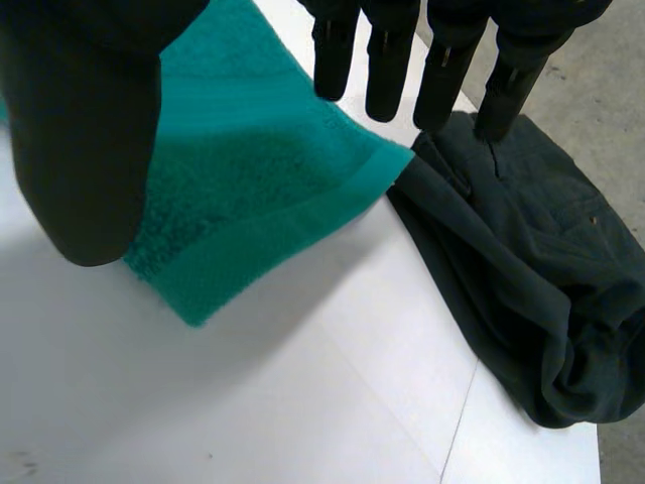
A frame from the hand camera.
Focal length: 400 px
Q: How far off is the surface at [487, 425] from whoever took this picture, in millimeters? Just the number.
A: 217
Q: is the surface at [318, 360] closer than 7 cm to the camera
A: Nope.
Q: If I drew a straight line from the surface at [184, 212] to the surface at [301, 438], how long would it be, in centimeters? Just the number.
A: 9.7
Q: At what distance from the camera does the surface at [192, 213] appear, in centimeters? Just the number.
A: 16.1
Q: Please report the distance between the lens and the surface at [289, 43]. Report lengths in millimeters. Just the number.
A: 297
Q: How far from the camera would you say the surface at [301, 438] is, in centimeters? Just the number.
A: 14.5
